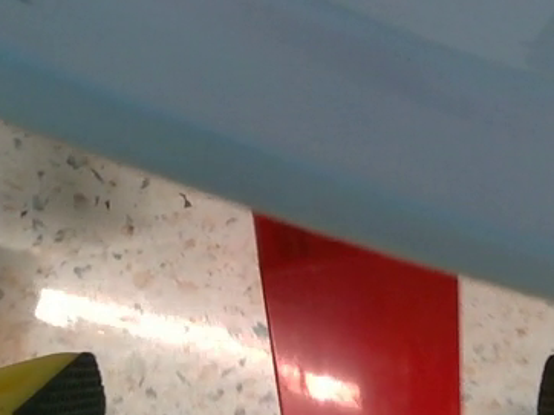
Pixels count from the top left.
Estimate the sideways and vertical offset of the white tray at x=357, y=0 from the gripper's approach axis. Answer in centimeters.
It's 1 centimeter right and 5 centimeters up.

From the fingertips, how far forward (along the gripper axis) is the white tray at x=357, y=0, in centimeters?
Around 4 centimeters forward.

